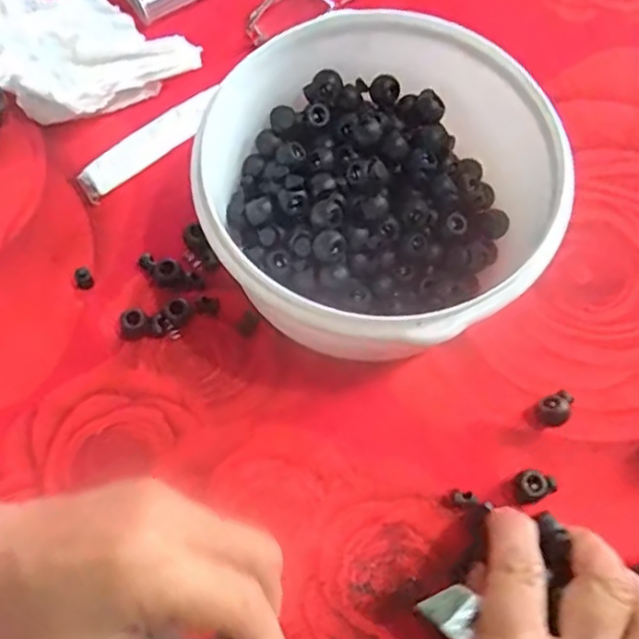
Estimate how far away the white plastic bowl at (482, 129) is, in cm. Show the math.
Edge pixels: (189, 180), (575, 180)
Physical span ≈ 18.8 cm
Span in the image = 575 - 189 = 386 px
Focal length ≈ 670 px
Depth = focal length * physical span / span in the image = 670 * 18.8 / 386 = 32.6 cm
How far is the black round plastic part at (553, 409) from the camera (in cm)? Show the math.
Edge pixels: (533, 409), (572, 409)
Physical span ≈ 1.9 cm
Span in the image = 572 - 533 = 39 px
Depth = focal length * physical span / span in the image = 670 * 1.9 / 39 = 32.6 cm
